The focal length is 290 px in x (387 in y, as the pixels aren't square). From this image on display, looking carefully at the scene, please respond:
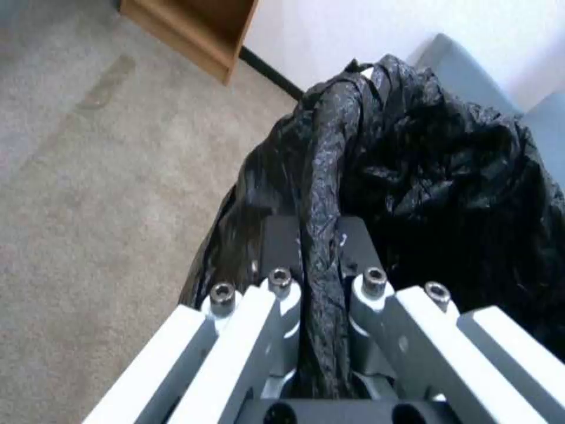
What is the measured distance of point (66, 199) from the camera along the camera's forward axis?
49.2cm

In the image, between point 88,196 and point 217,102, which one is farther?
point 217,102

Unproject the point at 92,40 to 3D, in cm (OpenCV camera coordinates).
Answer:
(-52.6, -35.1, 78.1)

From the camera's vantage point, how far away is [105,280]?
45.4 cm

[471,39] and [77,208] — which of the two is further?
[471,39]

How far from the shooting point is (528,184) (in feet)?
0.62

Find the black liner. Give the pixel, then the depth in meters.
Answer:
[321, 194], 0.104 meters

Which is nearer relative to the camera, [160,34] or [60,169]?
[60,169]

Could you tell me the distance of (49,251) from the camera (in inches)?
16.99

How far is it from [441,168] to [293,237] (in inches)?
5.88

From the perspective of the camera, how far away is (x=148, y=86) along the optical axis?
81.5 centimetres

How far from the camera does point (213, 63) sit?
42.03 inches

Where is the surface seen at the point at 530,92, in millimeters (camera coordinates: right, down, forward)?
(1365, -490, 1567)

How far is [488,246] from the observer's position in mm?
210

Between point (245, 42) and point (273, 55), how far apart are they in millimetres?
140

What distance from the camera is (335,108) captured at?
0.13m

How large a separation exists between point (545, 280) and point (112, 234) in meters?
0.57

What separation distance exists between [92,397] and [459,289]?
431 millimetres
